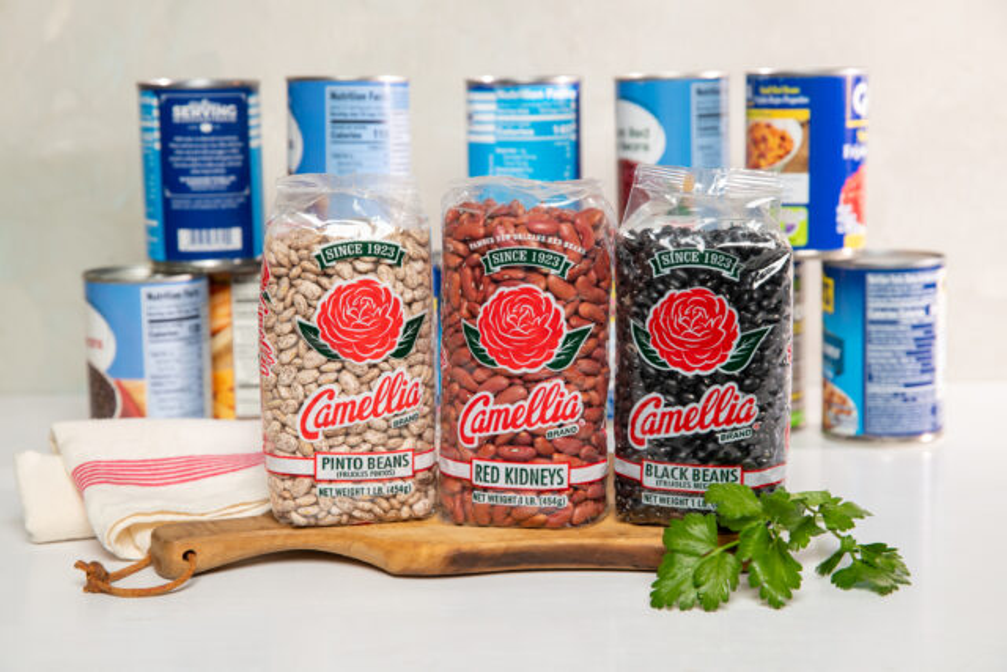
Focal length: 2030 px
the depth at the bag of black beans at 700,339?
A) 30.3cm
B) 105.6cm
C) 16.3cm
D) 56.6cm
B
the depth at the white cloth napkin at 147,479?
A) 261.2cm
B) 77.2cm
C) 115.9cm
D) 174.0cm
C
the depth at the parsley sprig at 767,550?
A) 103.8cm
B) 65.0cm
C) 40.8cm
A
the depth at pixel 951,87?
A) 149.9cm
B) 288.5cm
A
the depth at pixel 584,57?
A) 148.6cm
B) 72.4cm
A
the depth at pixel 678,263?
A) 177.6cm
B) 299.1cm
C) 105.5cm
C
